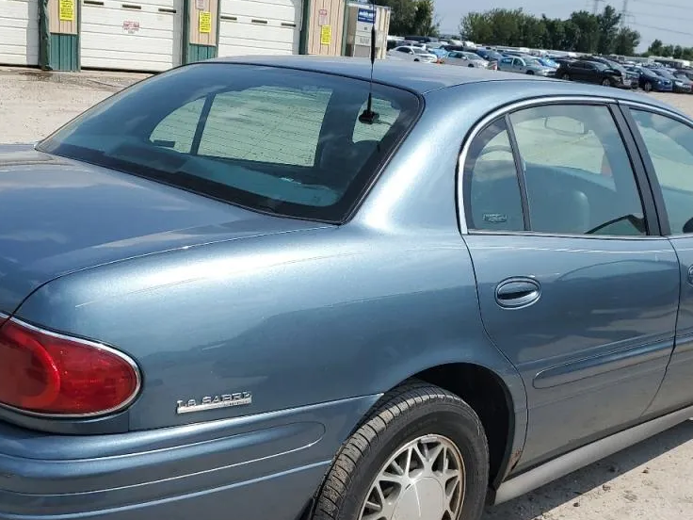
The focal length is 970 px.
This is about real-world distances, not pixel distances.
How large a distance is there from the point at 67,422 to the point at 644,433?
259cm

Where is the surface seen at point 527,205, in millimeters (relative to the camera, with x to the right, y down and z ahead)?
(599, -178, 3218)

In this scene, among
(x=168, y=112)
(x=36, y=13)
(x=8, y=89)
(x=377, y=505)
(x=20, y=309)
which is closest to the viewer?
(x=20, y=309)

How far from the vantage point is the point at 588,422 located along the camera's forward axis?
3.50 metres

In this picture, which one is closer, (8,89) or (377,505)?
(377,505)

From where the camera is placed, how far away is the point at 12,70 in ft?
78.8

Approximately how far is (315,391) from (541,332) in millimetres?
947

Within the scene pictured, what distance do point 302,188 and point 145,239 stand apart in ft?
2.03

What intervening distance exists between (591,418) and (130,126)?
1.96 metres

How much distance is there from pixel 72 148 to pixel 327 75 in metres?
0.92

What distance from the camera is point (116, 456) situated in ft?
7.01

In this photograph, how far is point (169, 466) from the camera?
221 centimetres

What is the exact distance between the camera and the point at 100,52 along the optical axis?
2554 cm

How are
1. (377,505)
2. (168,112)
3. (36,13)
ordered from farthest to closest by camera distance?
(36,13)
(168,112)
(377,505)

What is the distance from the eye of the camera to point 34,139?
1162 centimetres

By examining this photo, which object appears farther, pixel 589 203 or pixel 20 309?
pixel 589 203

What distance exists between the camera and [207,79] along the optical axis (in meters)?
3.65

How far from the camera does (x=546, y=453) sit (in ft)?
11.1

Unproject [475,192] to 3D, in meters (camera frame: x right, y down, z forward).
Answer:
(0.40, -0.21, 3.03)

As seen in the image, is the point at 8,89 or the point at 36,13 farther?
the point at 36,13

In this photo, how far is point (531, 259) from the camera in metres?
3.08

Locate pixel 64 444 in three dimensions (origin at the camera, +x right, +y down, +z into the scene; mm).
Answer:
(-617, 403, 2114)

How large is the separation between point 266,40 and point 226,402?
27.4 meters
